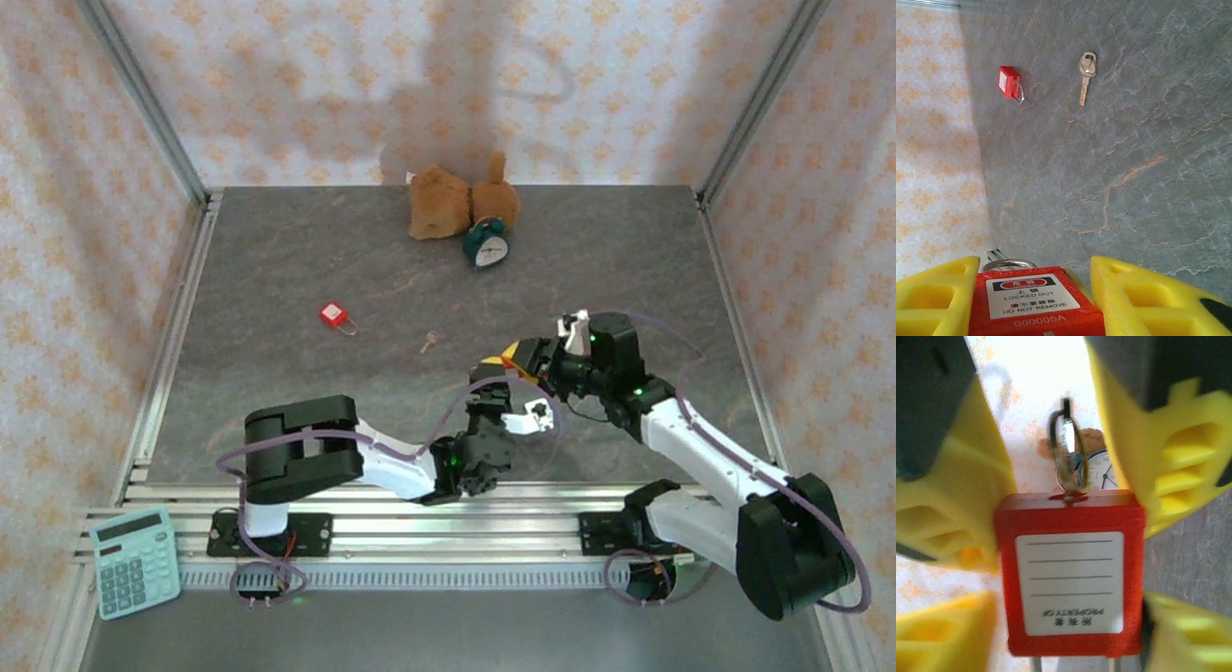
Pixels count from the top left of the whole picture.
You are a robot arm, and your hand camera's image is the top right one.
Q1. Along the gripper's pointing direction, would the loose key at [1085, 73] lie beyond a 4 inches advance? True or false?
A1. True

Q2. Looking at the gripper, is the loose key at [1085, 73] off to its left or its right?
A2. Right

